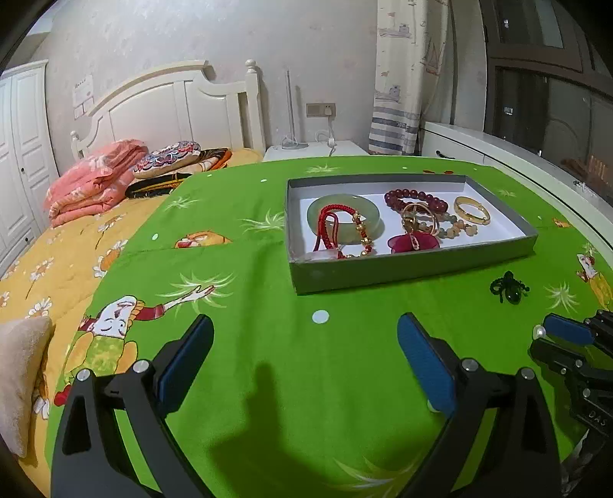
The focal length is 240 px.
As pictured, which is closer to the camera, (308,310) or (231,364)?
(231,364)

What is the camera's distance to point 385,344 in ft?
0.476

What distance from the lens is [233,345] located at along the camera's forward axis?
0.494 ft

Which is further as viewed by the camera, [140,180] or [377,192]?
[140,180]

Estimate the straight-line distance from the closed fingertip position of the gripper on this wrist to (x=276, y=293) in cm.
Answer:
6.2

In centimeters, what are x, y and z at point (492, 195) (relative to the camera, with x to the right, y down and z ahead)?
(26.9, -8.2, 25.4)

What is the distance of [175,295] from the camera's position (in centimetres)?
18.9

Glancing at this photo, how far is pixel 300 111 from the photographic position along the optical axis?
121.4 cm

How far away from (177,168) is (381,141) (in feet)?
3.218

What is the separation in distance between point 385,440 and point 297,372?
0.070 m

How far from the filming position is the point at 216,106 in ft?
3.652

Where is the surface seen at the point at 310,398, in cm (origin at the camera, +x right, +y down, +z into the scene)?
(0.3, 8.6, 12.0)

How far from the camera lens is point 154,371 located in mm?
64

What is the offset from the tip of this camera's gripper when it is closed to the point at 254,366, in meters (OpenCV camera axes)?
(-0.033, 0.039, 0.007)

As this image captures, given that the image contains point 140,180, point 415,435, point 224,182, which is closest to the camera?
point 415,435

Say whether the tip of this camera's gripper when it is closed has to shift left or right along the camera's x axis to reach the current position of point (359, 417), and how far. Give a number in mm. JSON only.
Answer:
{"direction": "right", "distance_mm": 31}

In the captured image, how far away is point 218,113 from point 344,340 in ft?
4.659

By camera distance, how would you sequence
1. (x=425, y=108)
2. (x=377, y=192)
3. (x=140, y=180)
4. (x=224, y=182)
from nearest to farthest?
(x=377, y=192) → (x=224, y=182) → (x=425, y=108) → (x=140, y=180)

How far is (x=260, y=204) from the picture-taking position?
0.316 m

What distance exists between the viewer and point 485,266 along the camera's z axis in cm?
19.1

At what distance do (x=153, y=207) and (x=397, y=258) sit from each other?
914mm

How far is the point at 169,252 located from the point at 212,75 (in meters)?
1.349

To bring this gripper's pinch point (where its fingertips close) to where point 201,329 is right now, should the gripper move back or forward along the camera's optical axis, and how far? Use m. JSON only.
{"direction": "back", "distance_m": 0.031}

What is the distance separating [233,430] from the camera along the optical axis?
0.339ft

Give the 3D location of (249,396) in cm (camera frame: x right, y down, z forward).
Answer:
(-3.4, 8.8, 12.2)

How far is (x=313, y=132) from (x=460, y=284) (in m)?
1.351

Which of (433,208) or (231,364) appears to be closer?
(231,364)
